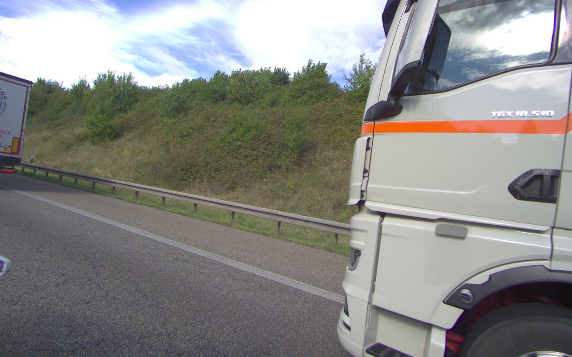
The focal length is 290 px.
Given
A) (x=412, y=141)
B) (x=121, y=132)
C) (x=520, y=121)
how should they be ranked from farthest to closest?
(x=121, y=132) > (x=412, y=141) > (x=520, y=121)

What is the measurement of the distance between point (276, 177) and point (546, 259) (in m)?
14.5

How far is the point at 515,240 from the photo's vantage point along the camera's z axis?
1767mm

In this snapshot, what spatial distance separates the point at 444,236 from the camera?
1.95 m

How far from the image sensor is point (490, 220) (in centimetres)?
185

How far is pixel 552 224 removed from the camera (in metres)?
1.70

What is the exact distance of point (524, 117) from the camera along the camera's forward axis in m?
1.79

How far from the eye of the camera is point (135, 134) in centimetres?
2946

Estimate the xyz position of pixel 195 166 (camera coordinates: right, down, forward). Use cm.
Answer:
(-537, -113, 1721)

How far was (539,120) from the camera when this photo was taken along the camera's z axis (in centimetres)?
175

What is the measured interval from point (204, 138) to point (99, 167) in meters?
8.98

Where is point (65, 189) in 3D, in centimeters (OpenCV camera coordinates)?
(-1060, 13, 1402)

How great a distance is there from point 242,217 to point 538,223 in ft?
38.8

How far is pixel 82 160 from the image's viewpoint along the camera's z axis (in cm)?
2604

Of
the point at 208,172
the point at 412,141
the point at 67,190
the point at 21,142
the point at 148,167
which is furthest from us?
the point at 148,167

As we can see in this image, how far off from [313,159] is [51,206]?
39.7 feet

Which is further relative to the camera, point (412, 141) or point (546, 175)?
point (412, 141)

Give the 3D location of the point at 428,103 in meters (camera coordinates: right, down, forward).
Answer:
(1.00, -0.56, 2.08)

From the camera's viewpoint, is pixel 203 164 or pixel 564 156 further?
pixel 203 164

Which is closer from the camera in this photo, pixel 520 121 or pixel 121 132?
pixel 520 121

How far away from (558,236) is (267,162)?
15.3m

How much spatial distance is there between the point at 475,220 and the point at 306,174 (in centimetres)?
1451

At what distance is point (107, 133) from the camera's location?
29471 millimetres
